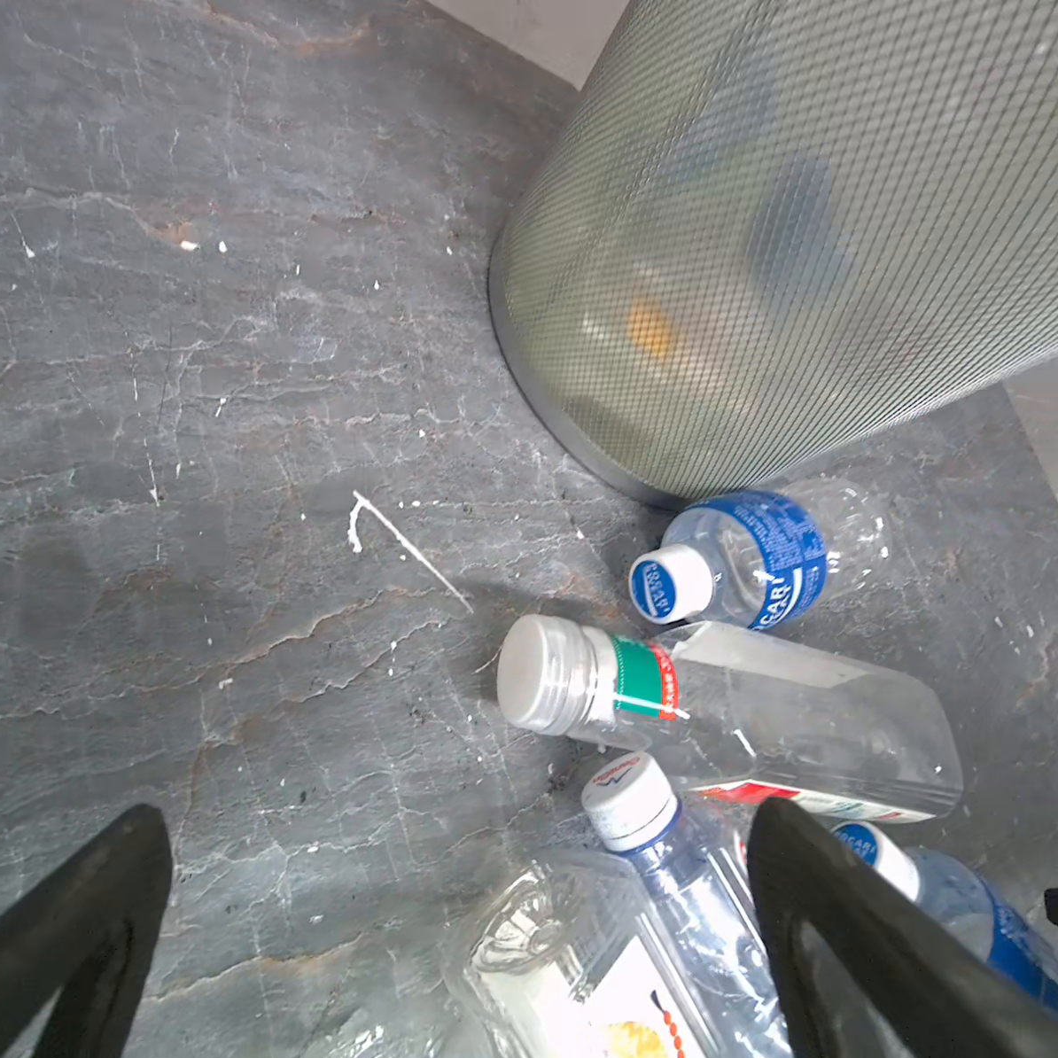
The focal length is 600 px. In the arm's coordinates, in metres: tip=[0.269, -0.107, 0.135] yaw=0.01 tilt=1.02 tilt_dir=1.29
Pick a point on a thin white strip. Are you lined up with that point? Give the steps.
Thin white strip: at (407, 544)
Going straight down, the gripper lands at: (290, 848)
Error right in the picture ≈ 0.034 m
Error up in the picture ≈ 0.108 m
Picture right, in the arm's axes = (cos(yaw), sin(yaw)) = (cos(0.01), sin(0.01)) = (1.000, 0.010)
Picture up, in the arm's axes = (-sin(yaw), cos(yaw)) = (-0.010, 1.000)
Move = error right × picture right + error up × picture up = 0.034 × (1.000, 0.010) + 0.108 × (-0.010, 1.000) = (0.033, 0.108) m
Target = tip + move = (0.269, -0.107) + (0.033, 0.108) = (0.302, 0.001) m
Distance to move = √(0.033² + 0.108²) = 0.113 m
Lined up (within 0.02 m)? 0.113 ≥ 0.02, so no
